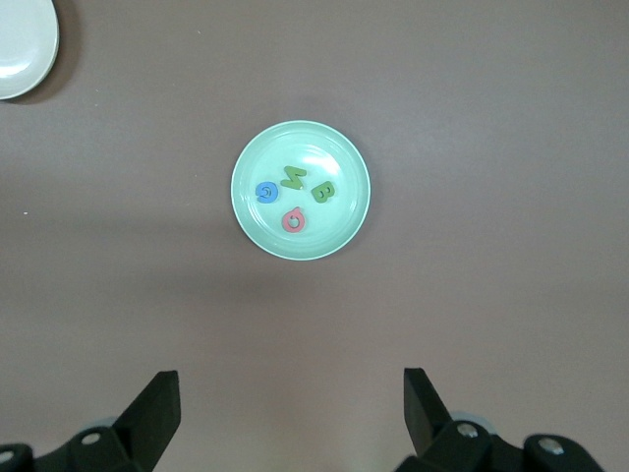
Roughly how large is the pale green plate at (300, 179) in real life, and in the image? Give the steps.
True size ≈ 19.8 cm
Edge pixels: (300, 121), (300, 260)
Size in pixels = 260 − 121 = 139 px
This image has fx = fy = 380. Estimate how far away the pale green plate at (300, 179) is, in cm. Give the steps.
Distance from the camera = focal length × true size / size in pixels = 380 × 19.8 / 139 = 54.1 cm
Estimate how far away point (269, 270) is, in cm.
58.7
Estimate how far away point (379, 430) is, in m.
0.627
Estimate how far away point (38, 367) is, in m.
0.619
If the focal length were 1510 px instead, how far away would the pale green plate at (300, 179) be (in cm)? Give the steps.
Distance from the camera = focal length × true size / size in pixels = 1510 × 19.8 / 139 = 215.1 cm
